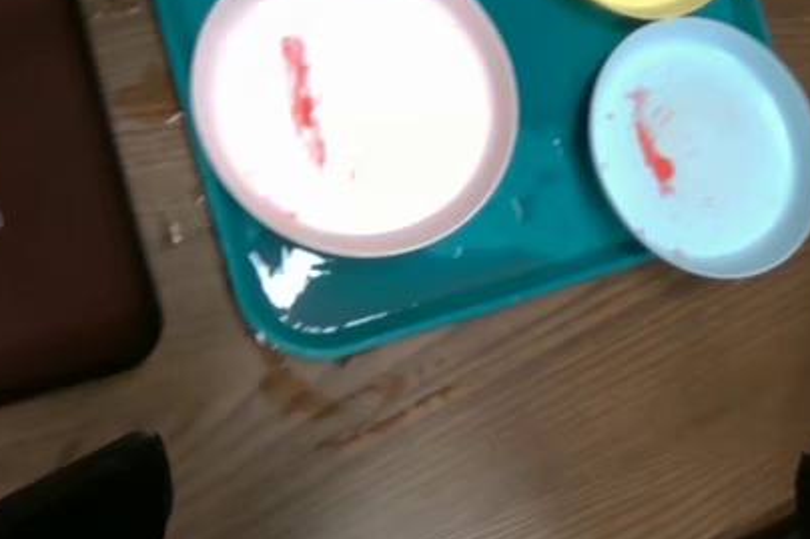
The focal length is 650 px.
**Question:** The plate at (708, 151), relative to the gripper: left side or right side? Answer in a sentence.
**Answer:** Horizontally, the plate at (708, 151) is offset from the gripper to the right.

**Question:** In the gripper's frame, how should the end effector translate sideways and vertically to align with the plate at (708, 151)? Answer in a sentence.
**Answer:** The in-plane displacement from the gripper axis to the plate at (708, 151) amounts to 161 mm to the right and 80 mm down.

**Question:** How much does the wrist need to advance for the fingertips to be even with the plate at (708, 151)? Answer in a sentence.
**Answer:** Ignoring sideways offset, the plate at (708, 151) is ahead of the fingertips along the approach axis by 380 mm.

